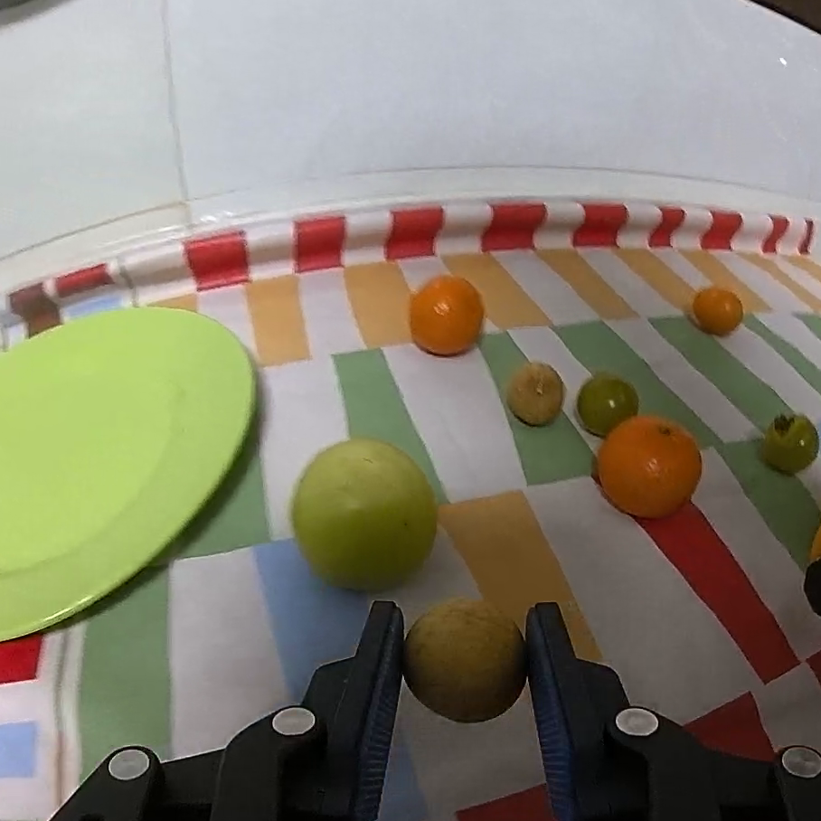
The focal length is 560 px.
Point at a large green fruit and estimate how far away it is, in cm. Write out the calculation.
Position in the image: (362, 513)
Endpoints: (363, 438), (363, 589)
Apparent span = 589 − 438 = 151 px
Physical span ≈ 4.8 cm
Depth = focal length × physical span / apparent span = 560 × 4.8 / 151 = 17.8 cm
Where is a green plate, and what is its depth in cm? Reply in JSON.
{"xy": [55, 472], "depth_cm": 20.9}
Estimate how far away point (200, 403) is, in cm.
23.4
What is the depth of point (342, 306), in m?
0.32
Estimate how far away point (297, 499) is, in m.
0.17
